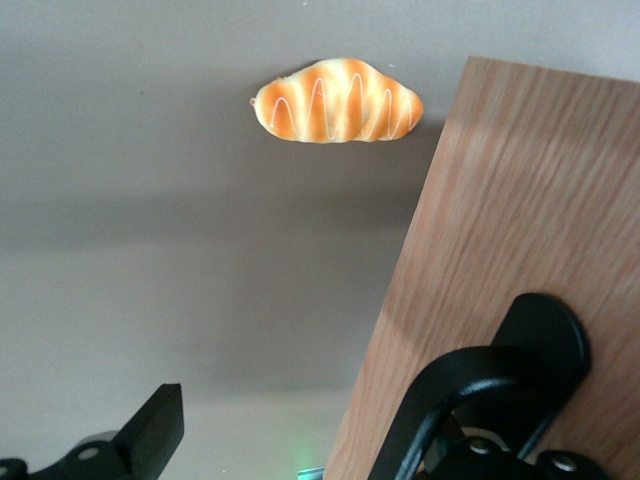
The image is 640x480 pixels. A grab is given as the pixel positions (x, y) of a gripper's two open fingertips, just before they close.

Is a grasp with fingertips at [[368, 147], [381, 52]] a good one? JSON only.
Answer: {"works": true}

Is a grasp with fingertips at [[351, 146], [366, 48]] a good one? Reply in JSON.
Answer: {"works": true}

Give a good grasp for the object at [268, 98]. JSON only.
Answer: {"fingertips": [[336, 149], [343, 43]]}

